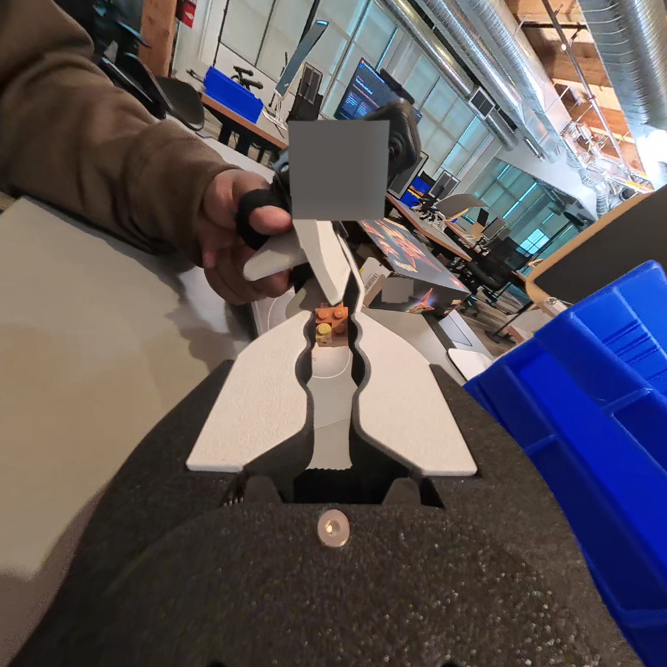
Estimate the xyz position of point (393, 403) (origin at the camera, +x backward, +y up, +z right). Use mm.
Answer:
(-80, -20, 17)

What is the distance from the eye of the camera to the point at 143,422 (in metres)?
0.17

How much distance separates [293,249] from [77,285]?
184 mm

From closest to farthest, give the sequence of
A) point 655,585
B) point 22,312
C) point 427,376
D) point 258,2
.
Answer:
1. point 427,376
2. point 655,585
3. point 22,312
4. point 258,2

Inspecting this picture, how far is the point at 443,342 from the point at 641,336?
322mm

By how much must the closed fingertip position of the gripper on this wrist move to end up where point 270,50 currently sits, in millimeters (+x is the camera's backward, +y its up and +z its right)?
(-4606, 4794, -1070)

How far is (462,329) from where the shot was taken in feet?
2.12

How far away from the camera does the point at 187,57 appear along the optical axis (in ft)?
13.31

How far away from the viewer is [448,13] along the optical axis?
156.59 inches

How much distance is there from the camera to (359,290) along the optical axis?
159 mm

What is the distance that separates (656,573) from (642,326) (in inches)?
6.26

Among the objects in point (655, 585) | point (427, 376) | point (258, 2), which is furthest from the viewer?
point (258, 2)

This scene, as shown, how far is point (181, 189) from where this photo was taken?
0.22 meters

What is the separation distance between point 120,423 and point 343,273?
6.24 inches

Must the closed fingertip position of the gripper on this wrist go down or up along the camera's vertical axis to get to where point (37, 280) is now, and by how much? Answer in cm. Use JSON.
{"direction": "up", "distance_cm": 3.0}

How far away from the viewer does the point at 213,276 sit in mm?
223

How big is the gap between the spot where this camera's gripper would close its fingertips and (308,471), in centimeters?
13.2

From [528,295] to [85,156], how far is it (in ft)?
2.08

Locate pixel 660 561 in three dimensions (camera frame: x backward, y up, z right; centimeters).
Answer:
(-12.3, -10.0, 14.4)

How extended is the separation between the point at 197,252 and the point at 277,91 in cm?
230.0

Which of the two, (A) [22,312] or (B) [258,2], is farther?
(B) [258,2]

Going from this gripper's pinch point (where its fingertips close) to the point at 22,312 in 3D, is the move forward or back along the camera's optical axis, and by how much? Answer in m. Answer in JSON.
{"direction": "forward", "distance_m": 0.036}

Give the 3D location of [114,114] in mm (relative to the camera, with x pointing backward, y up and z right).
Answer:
(-240, 188, -188)

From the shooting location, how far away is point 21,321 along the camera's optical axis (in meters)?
0.18

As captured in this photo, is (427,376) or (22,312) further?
(22,312)

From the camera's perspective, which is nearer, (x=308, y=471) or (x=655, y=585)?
(x=655, y=585)

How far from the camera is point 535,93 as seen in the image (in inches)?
174.70
